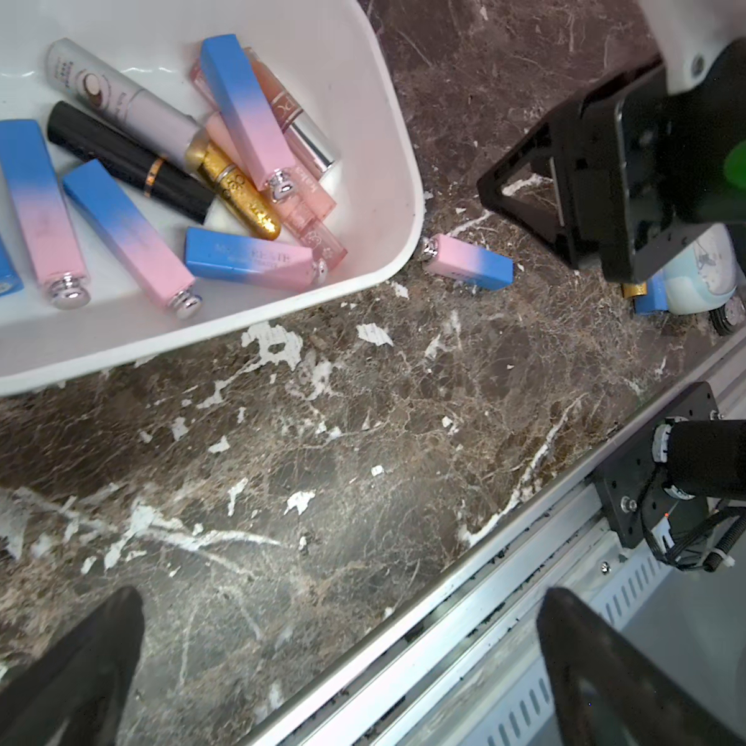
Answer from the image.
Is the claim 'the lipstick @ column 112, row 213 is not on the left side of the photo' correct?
no
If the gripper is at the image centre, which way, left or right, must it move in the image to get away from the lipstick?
right
